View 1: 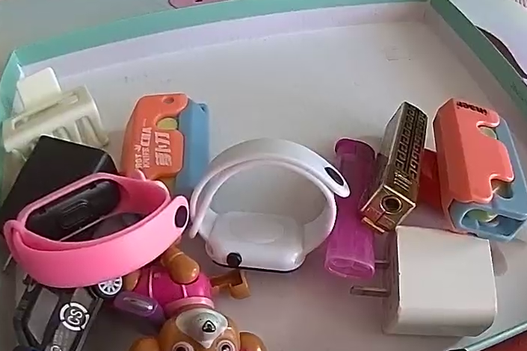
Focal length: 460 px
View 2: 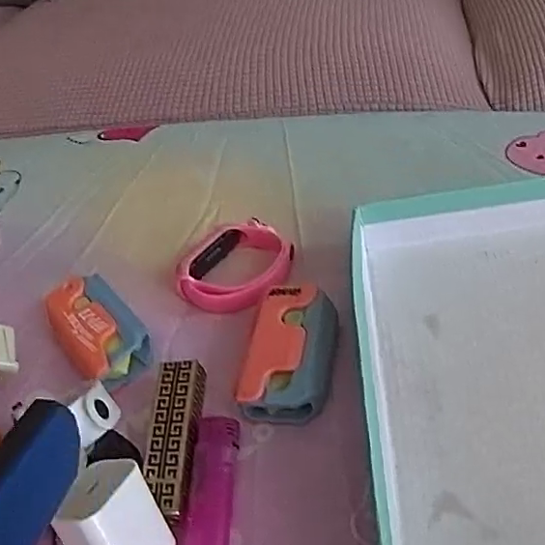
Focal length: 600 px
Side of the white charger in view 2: left.
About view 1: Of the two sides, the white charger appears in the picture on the right.
